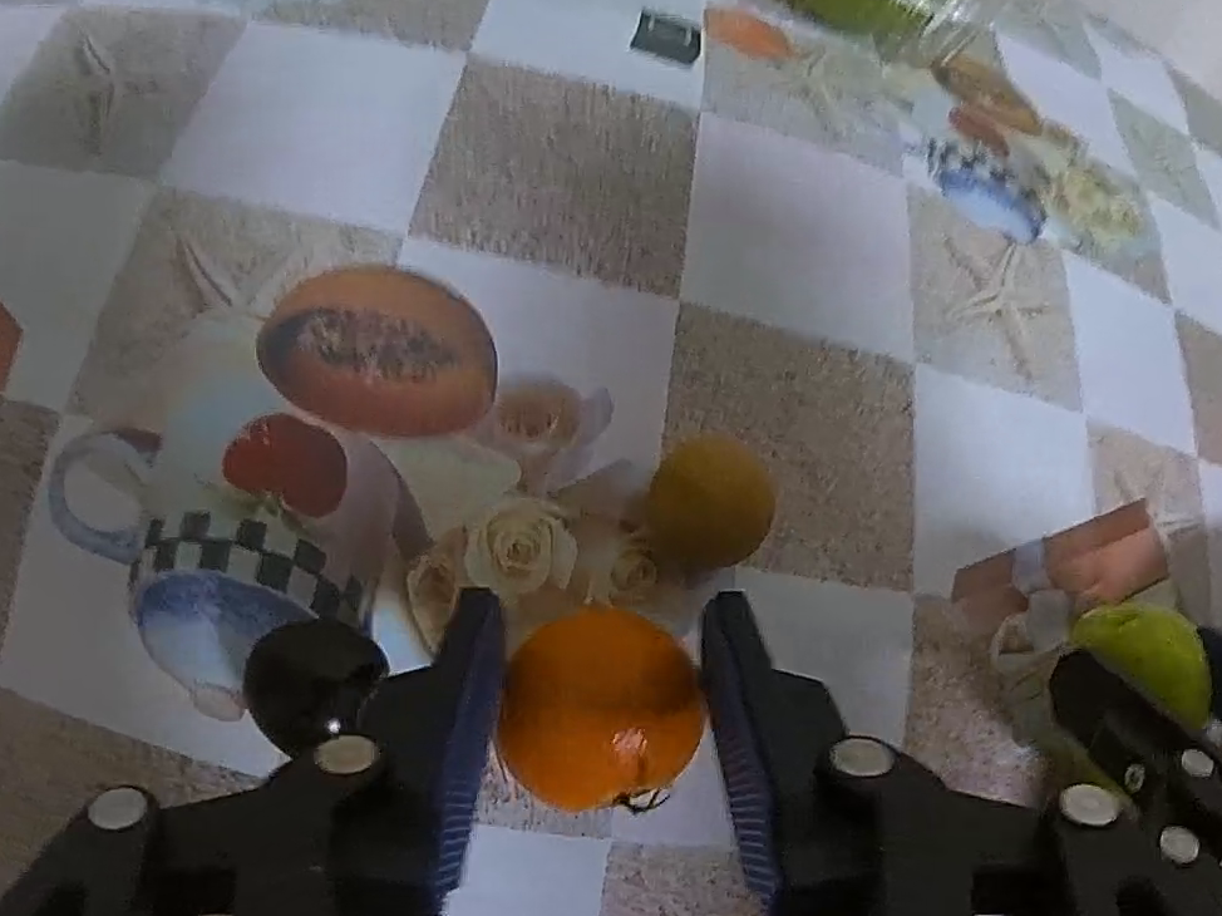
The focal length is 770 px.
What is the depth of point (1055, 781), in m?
0.160
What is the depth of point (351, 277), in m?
0.169
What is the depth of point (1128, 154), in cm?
26.7
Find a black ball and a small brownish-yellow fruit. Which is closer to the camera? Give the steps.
Black ball: at (311, 674), depth ≈ 12.0 cm
Small brownish-yellow fruit: at (706, 501), depth ≈ 14.8 cm
Comparison: 12.0 < 14.8
Answer: black ball
